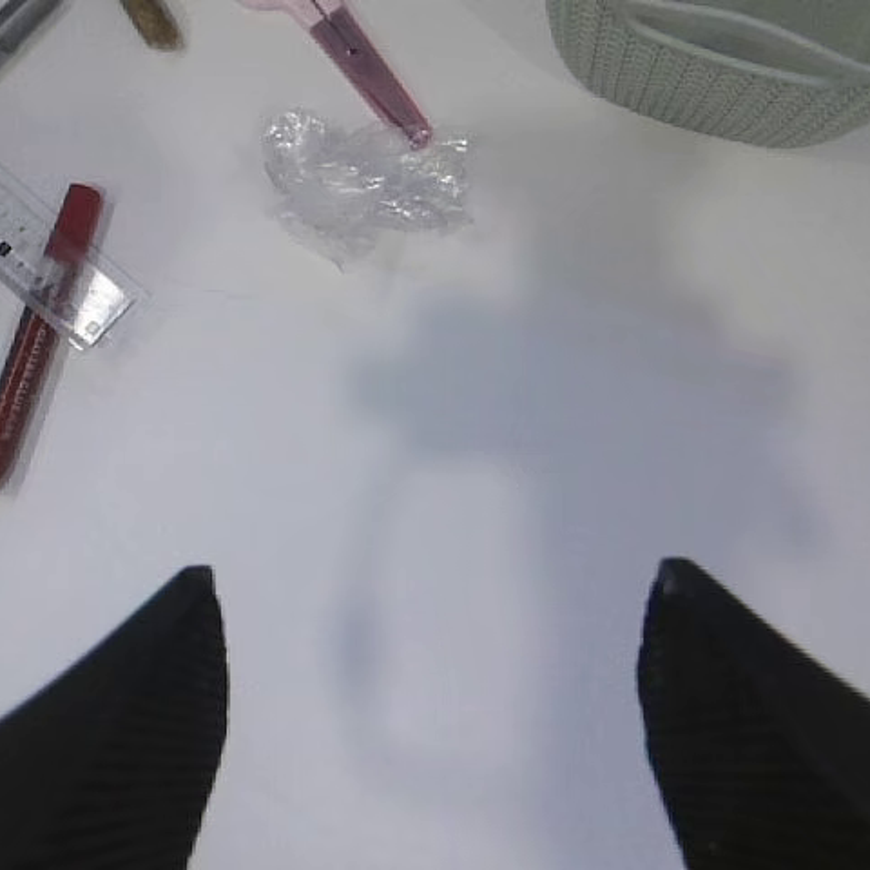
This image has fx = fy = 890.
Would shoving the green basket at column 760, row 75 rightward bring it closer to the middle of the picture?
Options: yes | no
no
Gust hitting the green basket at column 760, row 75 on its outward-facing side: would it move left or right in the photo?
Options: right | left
left
